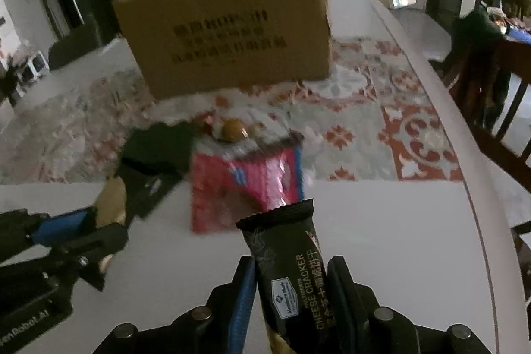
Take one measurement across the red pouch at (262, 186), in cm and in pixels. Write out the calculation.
Actual size ≈ 8.0 cm
Edge pixels: (191, 193), (302, 183)
Size in pixels = √((302 − 191)² + (193 − 183)²) = 111 px
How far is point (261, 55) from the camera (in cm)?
26.2
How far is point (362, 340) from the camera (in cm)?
6.7
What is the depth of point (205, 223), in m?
0.183
